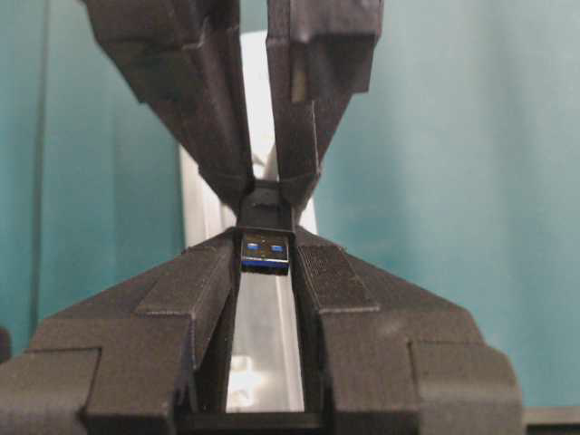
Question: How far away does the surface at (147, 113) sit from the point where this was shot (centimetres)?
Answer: 30.9cm

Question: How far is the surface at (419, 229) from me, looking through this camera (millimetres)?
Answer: 277mm

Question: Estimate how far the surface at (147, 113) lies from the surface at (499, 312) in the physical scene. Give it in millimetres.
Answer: 203mm

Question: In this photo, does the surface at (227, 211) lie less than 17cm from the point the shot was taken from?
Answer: no

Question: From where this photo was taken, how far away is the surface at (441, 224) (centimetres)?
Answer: 27.6cm

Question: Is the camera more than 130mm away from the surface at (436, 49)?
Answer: yes

